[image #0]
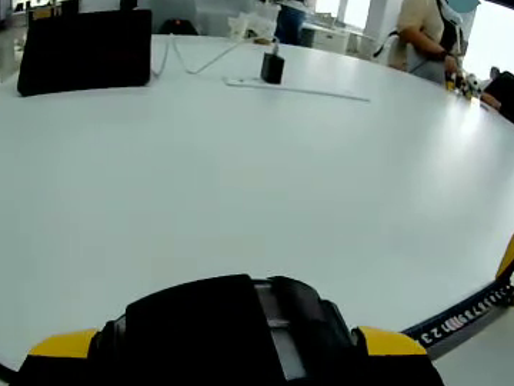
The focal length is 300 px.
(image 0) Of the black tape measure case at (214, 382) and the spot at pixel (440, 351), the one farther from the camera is the spot at pixel (440, 351).
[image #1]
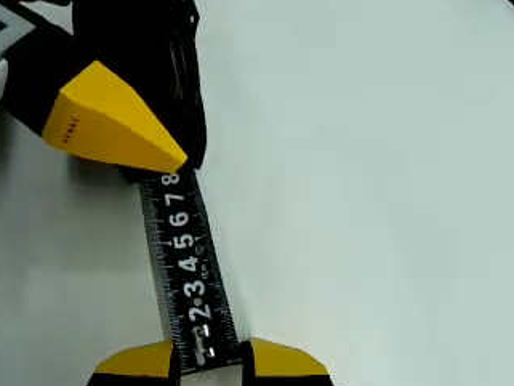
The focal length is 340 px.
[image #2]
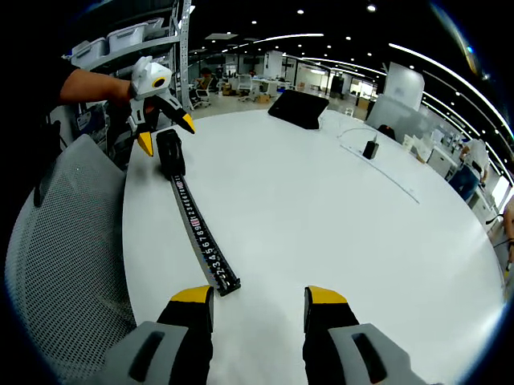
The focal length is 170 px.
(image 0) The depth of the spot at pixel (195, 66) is 58.7 centimeters.
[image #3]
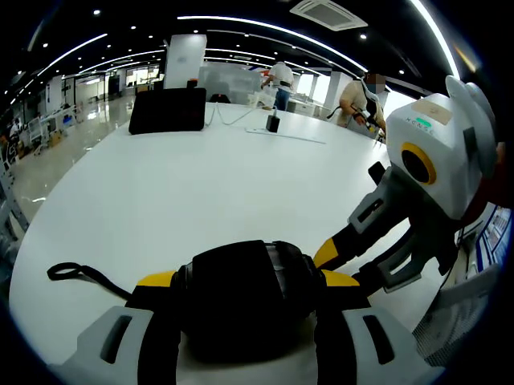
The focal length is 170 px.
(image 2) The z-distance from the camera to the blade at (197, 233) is 20.4 centimeters.
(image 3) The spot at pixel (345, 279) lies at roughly 8.0 centimeters from the camera.
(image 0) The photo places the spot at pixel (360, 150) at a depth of 37.8 centimeters.
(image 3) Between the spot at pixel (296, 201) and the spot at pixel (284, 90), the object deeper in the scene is the spot at pixel (284, 90).
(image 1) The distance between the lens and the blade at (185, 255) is 12.0 centimeters.
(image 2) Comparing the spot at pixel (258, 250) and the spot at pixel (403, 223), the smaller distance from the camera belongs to the spot at pixel (258, 250).
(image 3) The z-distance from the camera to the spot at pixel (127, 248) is 14.4 centimeters.
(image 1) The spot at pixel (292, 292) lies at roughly 14.2 centimeters from the camera.
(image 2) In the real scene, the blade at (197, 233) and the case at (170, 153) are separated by 17.6 centimeters, point to point.
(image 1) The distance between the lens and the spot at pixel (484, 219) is 16.6 centimeters.
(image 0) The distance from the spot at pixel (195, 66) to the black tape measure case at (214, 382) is 62.3 centimeters.
